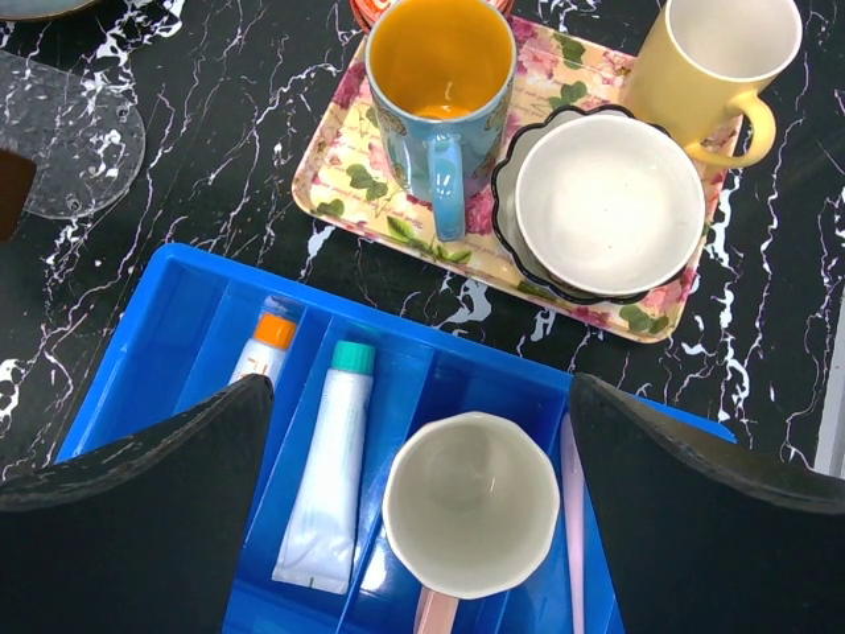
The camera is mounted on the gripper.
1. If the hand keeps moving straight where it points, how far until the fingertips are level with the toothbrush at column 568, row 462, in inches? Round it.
3 inches
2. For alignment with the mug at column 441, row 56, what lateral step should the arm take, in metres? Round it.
Right 0.01 metres
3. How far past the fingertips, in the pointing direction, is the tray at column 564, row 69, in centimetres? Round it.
34 centimetres
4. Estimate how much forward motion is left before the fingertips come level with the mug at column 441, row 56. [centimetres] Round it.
26 centimetres
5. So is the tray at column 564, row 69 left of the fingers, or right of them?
Right
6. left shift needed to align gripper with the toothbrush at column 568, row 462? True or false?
False
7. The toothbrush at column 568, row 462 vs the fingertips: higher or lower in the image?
Lower
